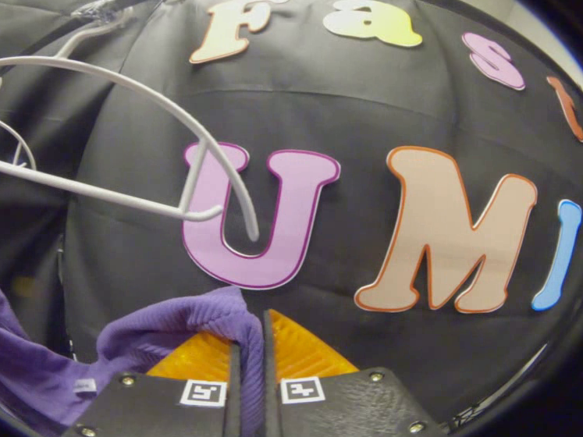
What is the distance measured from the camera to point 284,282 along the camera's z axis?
408mm

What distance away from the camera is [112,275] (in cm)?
44.8

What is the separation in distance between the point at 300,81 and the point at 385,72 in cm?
17.7

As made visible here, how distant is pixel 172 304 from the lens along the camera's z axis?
0.109 metres

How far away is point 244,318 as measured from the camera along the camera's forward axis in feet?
0.365

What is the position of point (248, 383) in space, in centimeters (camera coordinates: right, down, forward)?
(-1.3, 7.4, 7.7)

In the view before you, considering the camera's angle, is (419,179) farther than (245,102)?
No

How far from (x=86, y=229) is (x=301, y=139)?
0.556m

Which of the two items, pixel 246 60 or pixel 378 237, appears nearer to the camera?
pixel 378 237

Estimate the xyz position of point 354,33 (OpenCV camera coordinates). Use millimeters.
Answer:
(170, -461, 400)

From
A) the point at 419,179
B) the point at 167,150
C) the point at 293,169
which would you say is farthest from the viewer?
the point at 167,150

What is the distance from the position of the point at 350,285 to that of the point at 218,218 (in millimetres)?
265

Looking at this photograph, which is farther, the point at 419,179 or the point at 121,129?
the point at 121,129

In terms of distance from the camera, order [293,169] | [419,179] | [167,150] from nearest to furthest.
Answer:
[419,179], [293,169], [167,150]

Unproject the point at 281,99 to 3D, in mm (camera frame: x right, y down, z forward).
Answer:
(-11, -253, 420)

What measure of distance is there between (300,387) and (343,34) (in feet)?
2.087

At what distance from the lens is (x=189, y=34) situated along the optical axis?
483mm

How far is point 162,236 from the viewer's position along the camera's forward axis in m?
0.442

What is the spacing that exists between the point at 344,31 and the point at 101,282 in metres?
0.884

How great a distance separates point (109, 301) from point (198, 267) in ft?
0.929

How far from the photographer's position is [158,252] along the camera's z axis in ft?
1.448

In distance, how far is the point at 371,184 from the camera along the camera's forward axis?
0.387 metres

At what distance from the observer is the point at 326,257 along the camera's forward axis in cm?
39.8
